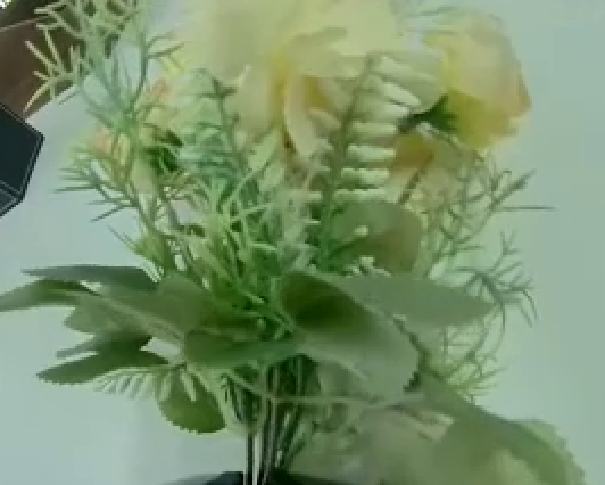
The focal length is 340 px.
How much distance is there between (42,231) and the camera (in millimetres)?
219

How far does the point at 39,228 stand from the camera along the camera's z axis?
0.726 ft

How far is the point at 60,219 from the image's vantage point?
0.703 ft

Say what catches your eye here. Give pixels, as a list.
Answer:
- flowers [305,119]

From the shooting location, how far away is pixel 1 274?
218 millimetres

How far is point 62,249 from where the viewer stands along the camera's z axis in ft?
0.648

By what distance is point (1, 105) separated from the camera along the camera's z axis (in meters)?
0.254

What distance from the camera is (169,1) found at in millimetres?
320
